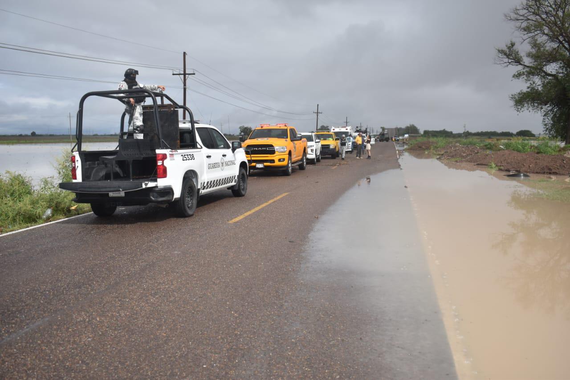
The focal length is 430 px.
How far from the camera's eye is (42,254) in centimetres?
627

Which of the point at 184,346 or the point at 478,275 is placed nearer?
the point at 184,346

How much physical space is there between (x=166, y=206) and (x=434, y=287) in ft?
23.9

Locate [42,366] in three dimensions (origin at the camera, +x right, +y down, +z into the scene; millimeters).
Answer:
(-1774, 1293, 3182)

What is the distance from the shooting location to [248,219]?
8727 mm

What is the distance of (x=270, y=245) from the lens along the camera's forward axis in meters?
6.70

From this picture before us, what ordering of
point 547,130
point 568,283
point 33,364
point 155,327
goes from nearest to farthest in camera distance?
point 33,364
point 155,327
point 568,283
point 547,130

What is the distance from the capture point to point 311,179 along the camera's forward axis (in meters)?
17.3

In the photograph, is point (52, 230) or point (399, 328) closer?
point (399, 328)

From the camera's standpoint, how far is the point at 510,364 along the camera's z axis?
331 centimetres

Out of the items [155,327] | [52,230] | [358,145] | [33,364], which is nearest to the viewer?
[33,364]

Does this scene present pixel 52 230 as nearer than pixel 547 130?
Yes

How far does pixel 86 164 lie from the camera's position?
8.60 m

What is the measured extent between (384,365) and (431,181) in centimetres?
1378

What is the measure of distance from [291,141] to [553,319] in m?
15.5

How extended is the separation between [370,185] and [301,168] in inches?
288

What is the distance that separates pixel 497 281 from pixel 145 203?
612cm

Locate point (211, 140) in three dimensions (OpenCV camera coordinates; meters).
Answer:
(-1.80, -1.20, 10.70)

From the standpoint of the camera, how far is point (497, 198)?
11461 millimetres

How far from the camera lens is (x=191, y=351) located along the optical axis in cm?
340

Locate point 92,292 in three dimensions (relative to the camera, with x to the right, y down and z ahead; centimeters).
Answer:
(-206, 110, 465)

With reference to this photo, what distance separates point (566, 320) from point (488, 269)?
154 cm

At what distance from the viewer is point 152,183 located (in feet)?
26.6
